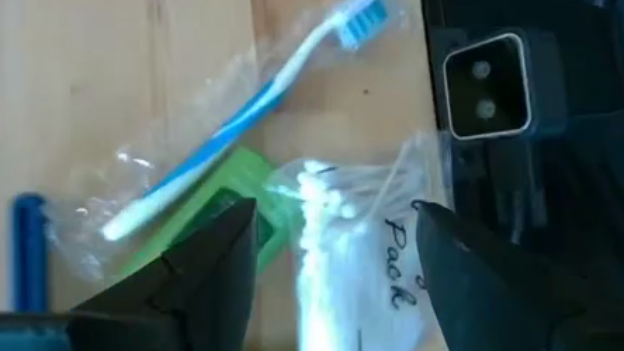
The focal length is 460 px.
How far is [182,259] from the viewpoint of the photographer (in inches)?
2.91

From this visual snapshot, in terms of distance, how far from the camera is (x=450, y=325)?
3.56 inches

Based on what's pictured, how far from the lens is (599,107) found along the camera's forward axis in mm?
520

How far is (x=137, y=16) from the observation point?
172 mm

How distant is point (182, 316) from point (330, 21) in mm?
174

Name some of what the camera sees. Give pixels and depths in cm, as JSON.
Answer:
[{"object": "white swab packet", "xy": [338, 273], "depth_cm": 16.4}]

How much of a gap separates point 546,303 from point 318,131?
0.150 meters

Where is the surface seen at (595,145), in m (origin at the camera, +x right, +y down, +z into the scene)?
(0.319, -0.034, 0.518)

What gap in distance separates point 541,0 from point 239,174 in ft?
1.626

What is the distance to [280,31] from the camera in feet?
0.653

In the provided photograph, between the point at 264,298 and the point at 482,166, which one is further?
the point at 482,166

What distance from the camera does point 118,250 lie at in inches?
6.45

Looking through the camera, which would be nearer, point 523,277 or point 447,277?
point 523,277

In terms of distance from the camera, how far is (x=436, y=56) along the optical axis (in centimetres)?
23.3

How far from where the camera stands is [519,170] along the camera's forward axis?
0.206 metres

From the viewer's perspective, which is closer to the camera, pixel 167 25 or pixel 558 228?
pixel 167 25

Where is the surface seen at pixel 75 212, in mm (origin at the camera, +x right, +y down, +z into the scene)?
(-84, 13, 159)

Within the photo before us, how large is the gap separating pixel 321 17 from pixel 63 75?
11.2 centimetres
